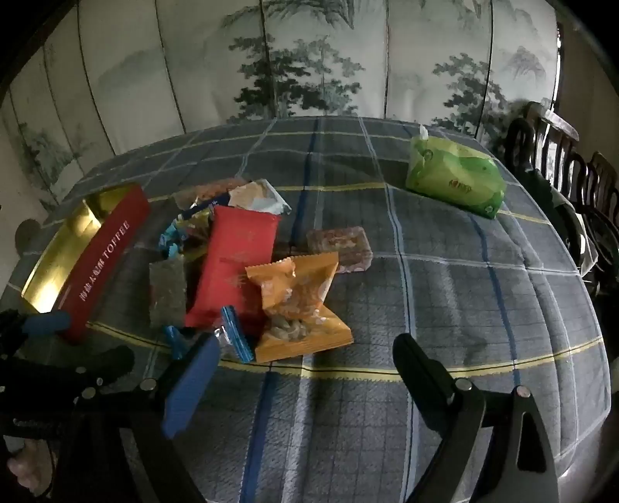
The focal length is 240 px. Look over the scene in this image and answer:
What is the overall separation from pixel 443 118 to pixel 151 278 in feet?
4.114

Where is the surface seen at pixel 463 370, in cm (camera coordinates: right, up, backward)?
(12.1, -7.8, -13.9)

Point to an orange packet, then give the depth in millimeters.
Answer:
(298, 306), 157 millimeters

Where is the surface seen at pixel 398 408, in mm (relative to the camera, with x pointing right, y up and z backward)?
(63, -95, -130)

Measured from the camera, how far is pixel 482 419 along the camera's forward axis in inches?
1.81

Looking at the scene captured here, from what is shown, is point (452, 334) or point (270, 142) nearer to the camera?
point (452, 334)

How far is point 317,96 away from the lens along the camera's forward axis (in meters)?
0.824

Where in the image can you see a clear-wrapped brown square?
(341, 244)

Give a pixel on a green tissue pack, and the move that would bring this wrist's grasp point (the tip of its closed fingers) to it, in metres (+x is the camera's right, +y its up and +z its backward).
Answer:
[457,178], offset (0.184, 0.144, -0.101)

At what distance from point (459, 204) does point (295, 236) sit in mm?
212

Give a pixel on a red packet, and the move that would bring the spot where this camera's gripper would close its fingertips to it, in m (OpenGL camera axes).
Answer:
[232,267], offset (-0.057, 0.036, -0.049)

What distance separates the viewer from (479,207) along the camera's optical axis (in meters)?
0.237

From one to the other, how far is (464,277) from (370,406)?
0.149 metres

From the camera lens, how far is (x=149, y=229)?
267mm

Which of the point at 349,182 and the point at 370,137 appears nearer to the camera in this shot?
the point at 349,182

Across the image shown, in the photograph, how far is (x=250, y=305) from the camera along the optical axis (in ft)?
0.556

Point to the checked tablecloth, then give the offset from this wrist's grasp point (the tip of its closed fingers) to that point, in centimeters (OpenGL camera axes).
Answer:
(464,310), offset (13.8, -0.1, -4.1)

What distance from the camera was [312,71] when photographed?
0.729 m

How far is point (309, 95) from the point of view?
0.820 metres

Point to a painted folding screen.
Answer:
(310, 58)

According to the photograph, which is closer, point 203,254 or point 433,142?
point 203,254

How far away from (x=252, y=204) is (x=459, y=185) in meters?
0.249

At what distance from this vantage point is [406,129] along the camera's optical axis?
0.449 metres
